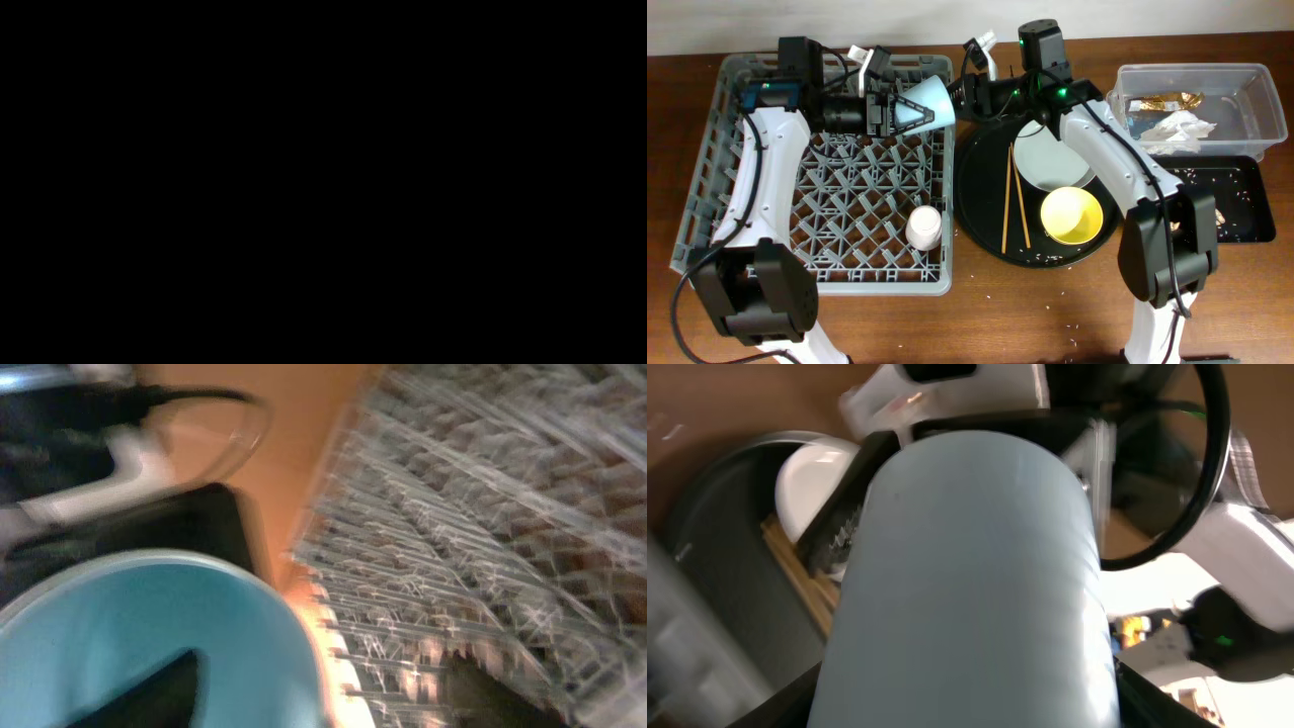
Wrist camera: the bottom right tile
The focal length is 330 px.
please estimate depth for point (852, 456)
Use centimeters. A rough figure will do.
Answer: approx. 46 centimeters
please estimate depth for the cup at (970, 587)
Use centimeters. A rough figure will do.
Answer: approx. 6 centimeters
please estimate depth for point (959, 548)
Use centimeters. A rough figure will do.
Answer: approx. 7 centimeters
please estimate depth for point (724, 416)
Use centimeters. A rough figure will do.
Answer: approx. 34 centimeters
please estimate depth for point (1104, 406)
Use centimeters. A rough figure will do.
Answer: approx. 18 centimeters
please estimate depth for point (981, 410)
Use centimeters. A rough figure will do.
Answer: approx. 16 centimeters
